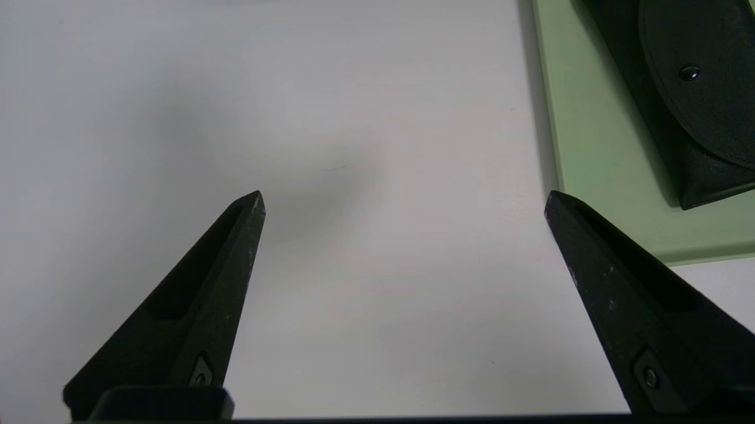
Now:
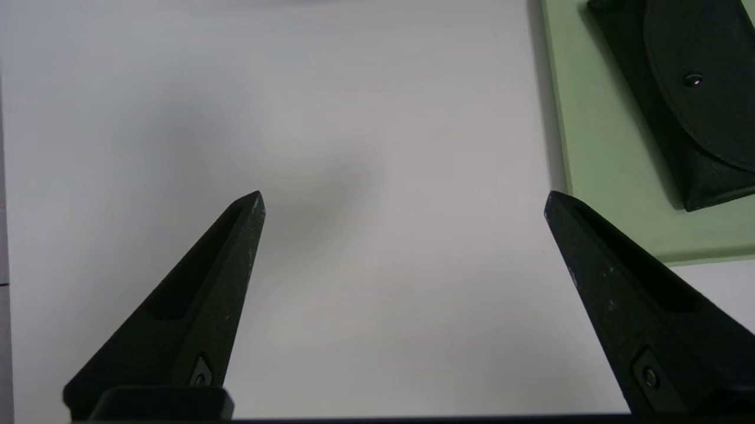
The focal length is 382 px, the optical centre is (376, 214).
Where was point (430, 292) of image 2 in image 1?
[420, 298]
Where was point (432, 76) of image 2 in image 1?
[417, 72]
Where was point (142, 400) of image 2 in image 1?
on the gripper
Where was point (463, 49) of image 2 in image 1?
[449, 42]
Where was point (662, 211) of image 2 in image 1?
[658, 209]
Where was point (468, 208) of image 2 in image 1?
[457, 211]
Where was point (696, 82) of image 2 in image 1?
[693, 75]
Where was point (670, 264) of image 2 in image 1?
[669, 263]
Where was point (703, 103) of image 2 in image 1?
[700, 97]
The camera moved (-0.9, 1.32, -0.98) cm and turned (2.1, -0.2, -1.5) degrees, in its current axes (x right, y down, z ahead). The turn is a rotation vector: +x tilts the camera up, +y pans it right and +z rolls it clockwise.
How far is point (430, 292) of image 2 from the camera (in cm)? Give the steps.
In image 1: (420, 298)
Lens distortion: small
Corrected for the turn = (420, 298) rotated by (-2.1, 0.2, 1.5) degrees = (419, 314)
Shift in y = 314 - 292 = 22 px
Pixels from centre = 314 - 214 = 100 px
Depth = (focal length · move down - pixels from centre · move ahead) / shift = (382 · 1.32 - 100 · (-0.98)) / 22 = (504.24 - (-98)) / 22 = 602.24 / 22 = 27.4 cm
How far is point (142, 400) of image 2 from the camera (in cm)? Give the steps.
In image 1: it moves with the camera, so can't triangulate
Estimated depth ≈ 5.4 cm
